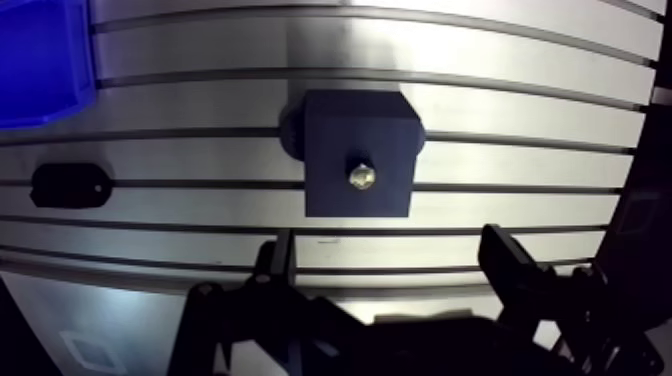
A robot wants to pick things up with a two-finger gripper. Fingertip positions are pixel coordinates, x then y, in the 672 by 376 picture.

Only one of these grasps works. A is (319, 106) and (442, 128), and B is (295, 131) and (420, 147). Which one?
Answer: B

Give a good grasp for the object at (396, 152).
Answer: [[294, 156], [420, 157]]

